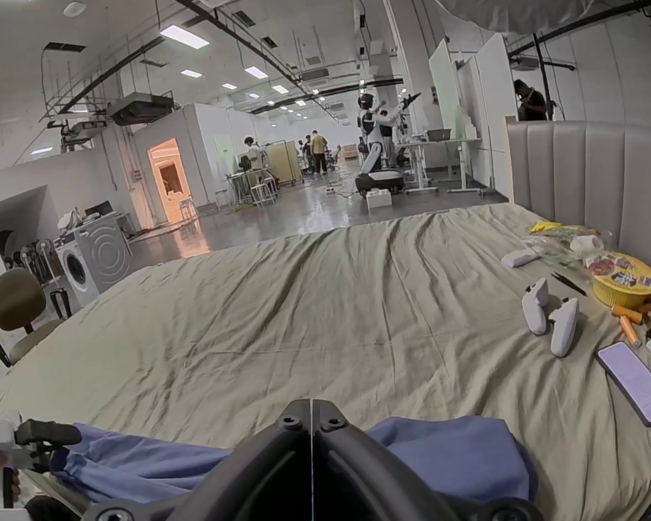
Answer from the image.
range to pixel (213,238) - 4.075 m.
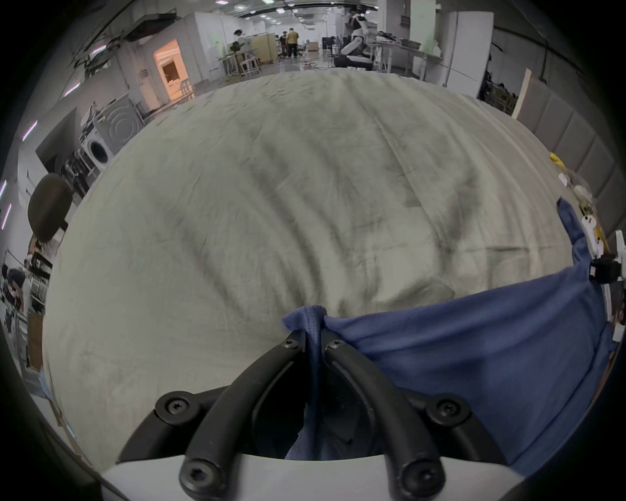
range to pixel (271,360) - 0.071 m.
